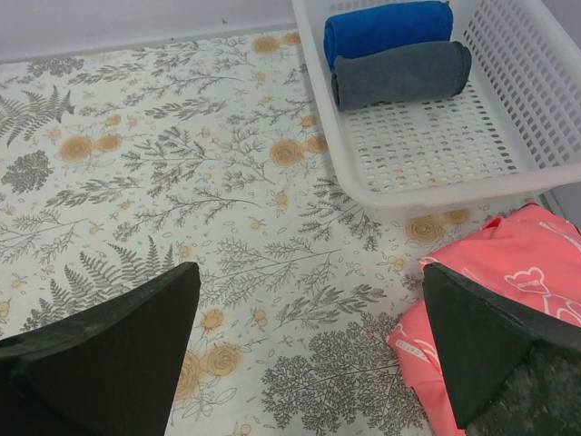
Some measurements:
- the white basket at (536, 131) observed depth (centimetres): 42.9
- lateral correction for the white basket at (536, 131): right
